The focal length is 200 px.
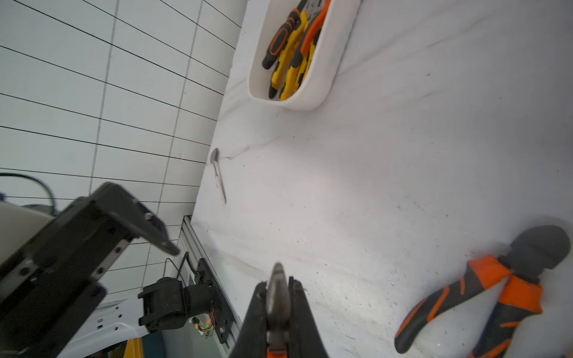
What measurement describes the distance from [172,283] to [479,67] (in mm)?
563

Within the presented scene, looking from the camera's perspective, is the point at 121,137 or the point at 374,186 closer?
the point at 374,186

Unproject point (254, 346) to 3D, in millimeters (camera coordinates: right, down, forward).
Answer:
(-7, 47, 60)

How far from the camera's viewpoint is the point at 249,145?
1.540 feet

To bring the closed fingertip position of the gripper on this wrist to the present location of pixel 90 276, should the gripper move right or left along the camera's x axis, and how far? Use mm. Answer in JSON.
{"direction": "left", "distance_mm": 148}

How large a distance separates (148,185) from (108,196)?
1.741 ft

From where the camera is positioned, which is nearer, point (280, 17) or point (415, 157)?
point (415, 157)

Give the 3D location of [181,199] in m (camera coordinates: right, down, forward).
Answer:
(-0.336, 0.066, 0.696)

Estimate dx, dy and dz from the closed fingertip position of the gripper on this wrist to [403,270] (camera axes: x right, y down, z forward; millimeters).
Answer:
(134, 41, 119)

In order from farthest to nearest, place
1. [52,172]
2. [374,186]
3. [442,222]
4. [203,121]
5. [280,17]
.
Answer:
[203,121] → [52,172] → [280,17] → [374,186] → [442,222]

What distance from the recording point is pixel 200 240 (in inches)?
23.78

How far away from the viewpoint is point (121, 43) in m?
0.481

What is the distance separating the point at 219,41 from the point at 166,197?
1.601ft

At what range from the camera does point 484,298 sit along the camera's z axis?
17.0 centimetres

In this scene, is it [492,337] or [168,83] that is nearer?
[492,337]

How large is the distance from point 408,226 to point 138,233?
0.260m

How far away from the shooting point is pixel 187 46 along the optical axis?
0.565 meters

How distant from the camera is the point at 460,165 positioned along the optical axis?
0.628 ft

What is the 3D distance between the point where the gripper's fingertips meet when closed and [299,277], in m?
0.244

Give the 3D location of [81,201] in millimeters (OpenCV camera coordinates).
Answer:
(-154, 17, 157)

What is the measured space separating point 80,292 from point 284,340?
0.174 m

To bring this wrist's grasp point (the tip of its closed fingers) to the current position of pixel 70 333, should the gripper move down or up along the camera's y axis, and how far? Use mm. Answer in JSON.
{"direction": "down", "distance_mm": 58}

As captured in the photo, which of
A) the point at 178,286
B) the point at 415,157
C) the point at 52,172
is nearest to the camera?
the point at 415,157

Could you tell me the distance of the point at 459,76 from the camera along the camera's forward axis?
0.656 ft

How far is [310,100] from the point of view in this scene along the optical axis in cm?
29.8

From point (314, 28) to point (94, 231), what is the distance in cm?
34.1

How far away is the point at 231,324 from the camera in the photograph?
0.431m
